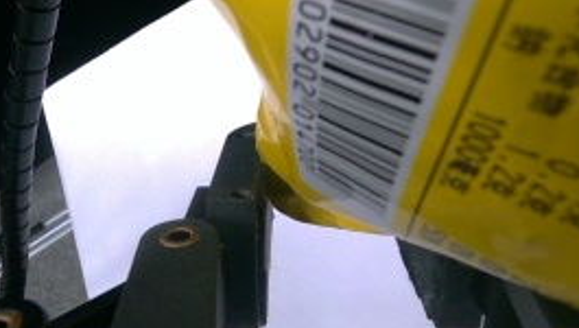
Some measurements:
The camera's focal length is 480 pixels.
Between the spot at pixel x=180, y=20 and the spot at pixel x=368, y=272, the one that comes first in depth is the spot at pixel x=368, y=272.
Straight-line distance, the spot at pixel x=368, y=272 to the spot at pixel x=49, y=241: 126.1cm.
Seen from the camera, the spot at pixel x=134, y=239 lies at a depth of 27.1cm.
The depth of the spot at pixel x=372, y=326 is 20.0cm.
Along the optical axis, the spot at pixel x=68, y=173 is offset behind the spot at pixel x=333, y=291 by 11.0cm.
